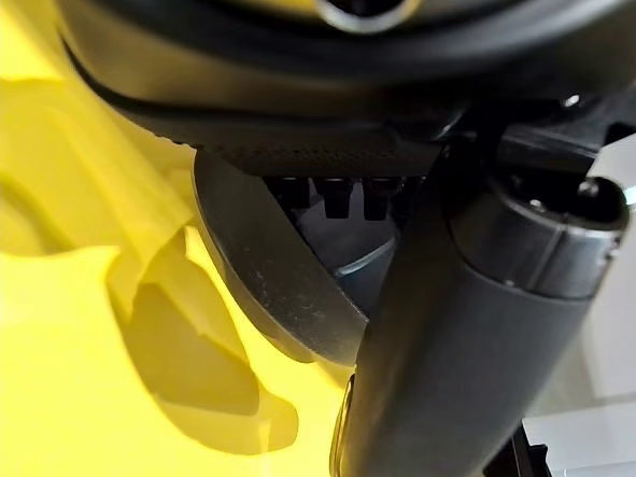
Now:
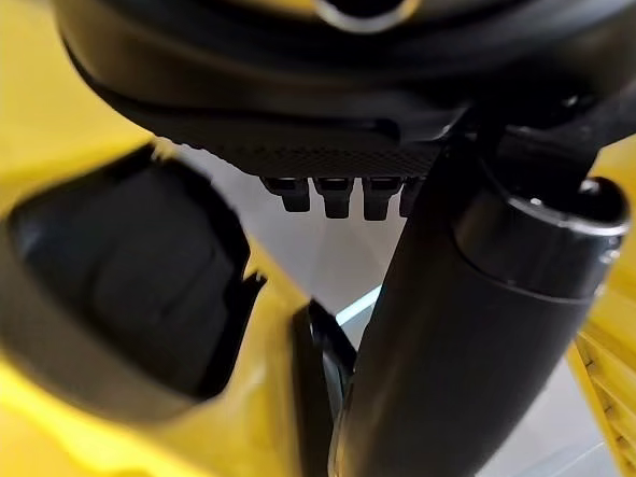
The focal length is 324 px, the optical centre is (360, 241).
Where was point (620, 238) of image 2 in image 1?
on the gripper
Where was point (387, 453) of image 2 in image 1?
on the gripper
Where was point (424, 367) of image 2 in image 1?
on the gripper
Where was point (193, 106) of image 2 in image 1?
on the gripper
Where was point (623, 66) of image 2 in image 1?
on the gripper
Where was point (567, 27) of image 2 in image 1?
on the gripper
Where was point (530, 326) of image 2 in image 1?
on the gripper
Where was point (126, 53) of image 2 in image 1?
on the gripper
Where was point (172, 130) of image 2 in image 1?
on the gripper
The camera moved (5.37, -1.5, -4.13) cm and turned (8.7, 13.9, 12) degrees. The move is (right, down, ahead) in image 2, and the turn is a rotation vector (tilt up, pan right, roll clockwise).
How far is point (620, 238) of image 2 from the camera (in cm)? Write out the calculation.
In image 1: it moves with the camera, so can't triangulate
Depth ≈ 5.9 cm
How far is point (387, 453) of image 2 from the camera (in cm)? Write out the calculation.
In image 1: it moves with the camera, so can't triangulate
Depth ≈ 8.6 cm
